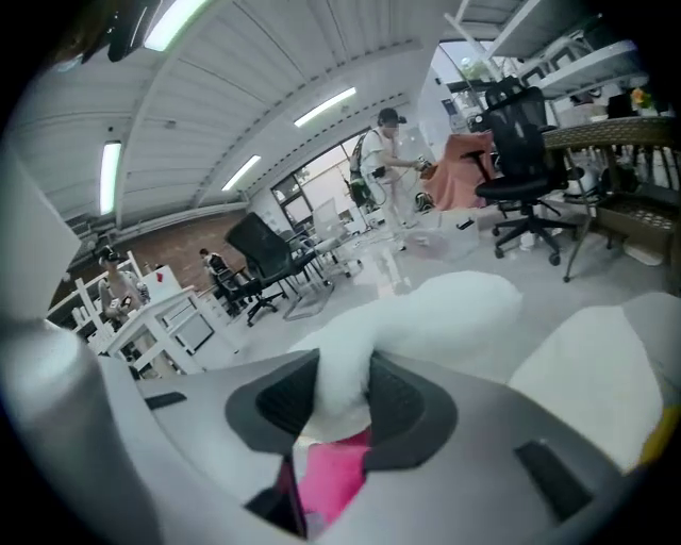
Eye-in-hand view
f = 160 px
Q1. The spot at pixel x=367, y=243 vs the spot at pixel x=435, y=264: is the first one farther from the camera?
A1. yes

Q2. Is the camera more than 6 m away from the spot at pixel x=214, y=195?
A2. no

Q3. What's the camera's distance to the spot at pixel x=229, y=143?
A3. about 2.18 m

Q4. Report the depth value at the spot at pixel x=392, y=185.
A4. about 1.54 m

